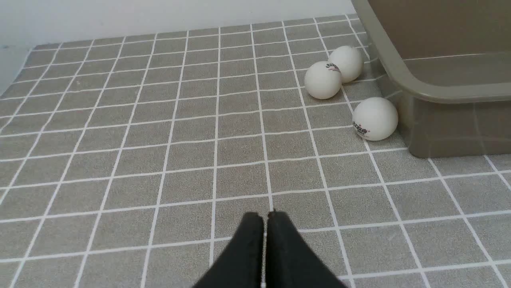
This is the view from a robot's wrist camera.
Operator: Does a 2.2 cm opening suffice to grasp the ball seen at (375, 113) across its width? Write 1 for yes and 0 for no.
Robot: 0
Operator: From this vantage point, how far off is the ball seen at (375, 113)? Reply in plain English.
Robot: That's 33.5 cm.
